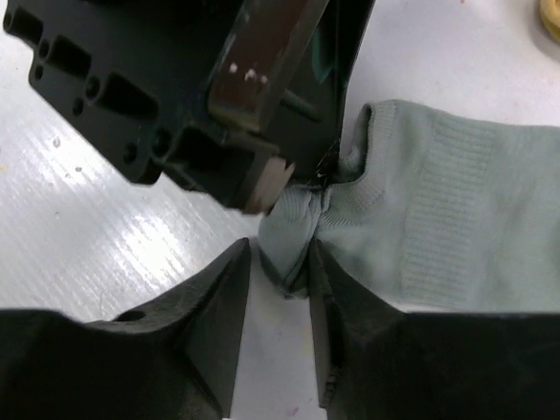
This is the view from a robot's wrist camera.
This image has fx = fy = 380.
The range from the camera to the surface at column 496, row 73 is sixteen centimetres.
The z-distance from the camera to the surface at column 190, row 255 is fifteen centimetres.
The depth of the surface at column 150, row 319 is seven centimetres.
